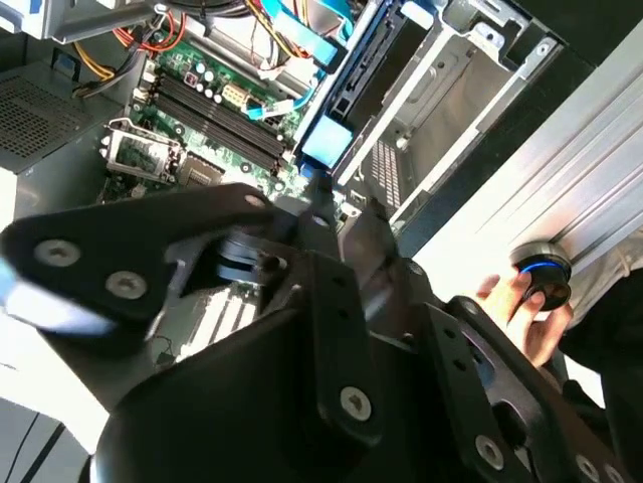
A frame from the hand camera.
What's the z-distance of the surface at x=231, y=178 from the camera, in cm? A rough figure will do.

42

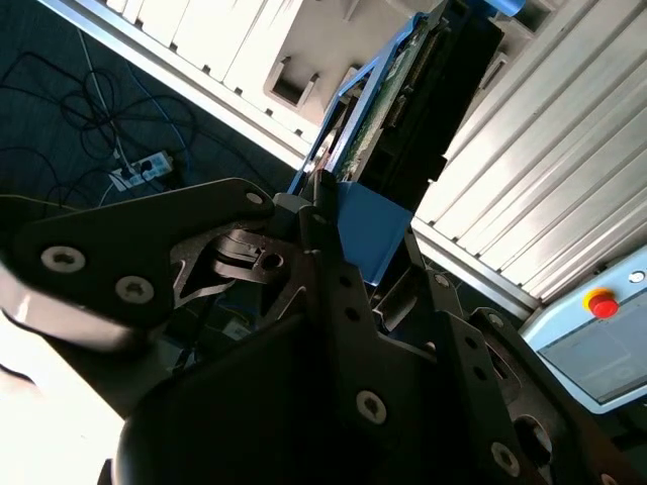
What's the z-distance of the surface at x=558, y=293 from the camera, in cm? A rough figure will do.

54

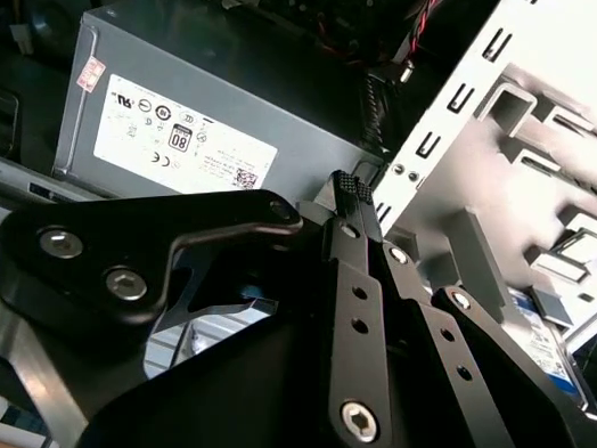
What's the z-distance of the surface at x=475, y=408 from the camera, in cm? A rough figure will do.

8

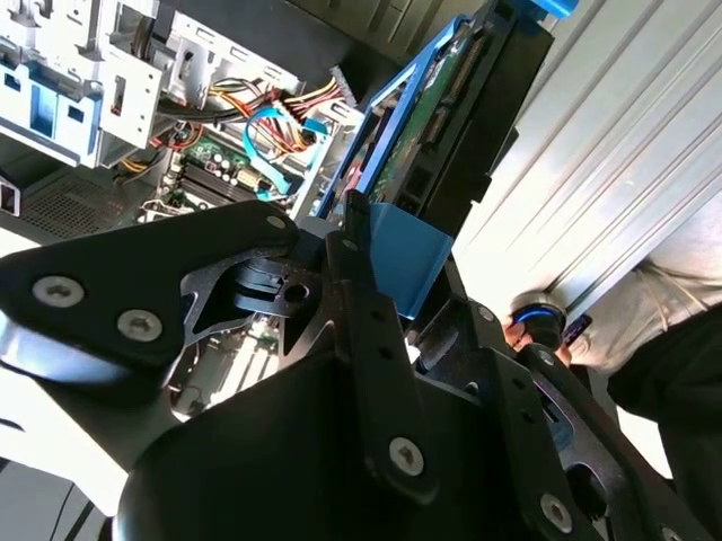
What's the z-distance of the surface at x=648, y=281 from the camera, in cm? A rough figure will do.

78

